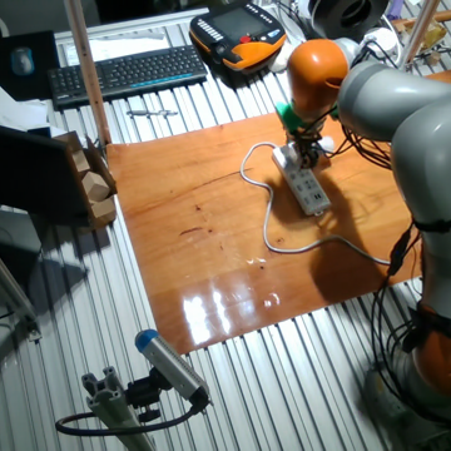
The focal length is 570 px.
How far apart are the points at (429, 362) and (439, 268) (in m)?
0.162
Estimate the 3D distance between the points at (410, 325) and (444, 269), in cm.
13.7
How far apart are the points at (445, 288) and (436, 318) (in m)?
0.054
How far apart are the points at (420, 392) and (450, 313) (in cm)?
16.3
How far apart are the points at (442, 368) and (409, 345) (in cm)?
7.4
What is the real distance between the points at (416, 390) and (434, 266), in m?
0.230
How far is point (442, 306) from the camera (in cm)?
94.4
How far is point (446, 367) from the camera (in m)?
0.949
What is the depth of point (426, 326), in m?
0.967
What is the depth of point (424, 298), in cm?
98.1
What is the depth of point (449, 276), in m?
0.929
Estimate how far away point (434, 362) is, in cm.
95.6
